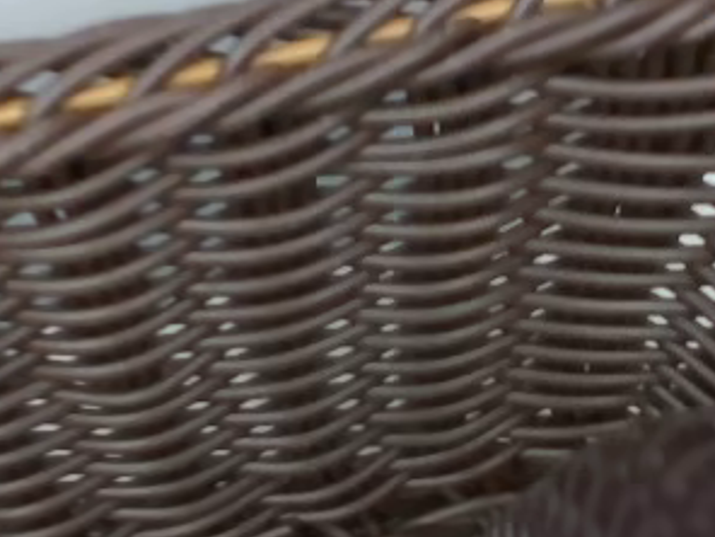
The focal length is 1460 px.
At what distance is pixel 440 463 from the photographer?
23.8cm

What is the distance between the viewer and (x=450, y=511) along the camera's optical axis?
0.24 metres

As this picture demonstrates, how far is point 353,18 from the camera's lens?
6.97 inches

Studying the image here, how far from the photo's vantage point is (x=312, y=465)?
0.763ft

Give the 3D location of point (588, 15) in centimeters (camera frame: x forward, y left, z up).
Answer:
(17.9, -2.8, 3.0)

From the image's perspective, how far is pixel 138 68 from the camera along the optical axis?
0.568 feet

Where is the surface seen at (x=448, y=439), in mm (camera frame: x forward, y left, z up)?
(237, -15, -28)

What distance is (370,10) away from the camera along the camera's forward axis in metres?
0.17

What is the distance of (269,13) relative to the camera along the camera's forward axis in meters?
0.17

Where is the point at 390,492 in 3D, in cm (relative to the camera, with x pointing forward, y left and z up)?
(23.9, -0.5, -3.7)

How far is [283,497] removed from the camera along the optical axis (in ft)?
0.76

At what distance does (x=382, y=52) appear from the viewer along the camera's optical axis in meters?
0.17
